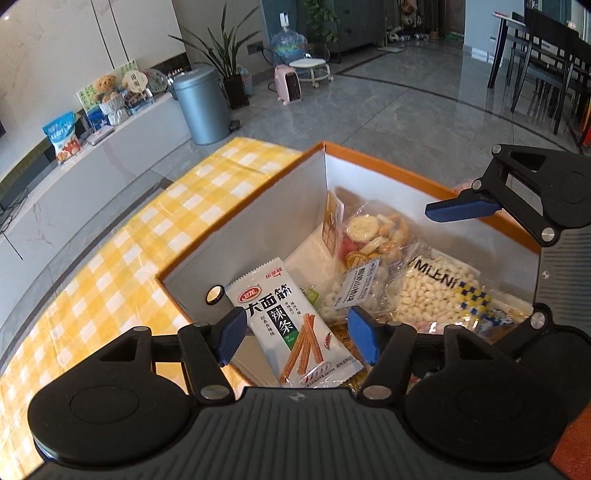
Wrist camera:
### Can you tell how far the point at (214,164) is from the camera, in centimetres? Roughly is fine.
45 cm

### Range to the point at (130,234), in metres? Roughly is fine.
0.37 m

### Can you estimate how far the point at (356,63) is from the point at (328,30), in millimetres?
403 mm

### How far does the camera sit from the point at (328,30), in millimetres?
1807 mm

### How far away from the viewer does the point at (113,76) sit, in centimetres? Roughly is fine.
100 cm

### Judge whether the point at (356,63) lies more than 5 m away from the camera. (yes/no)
no

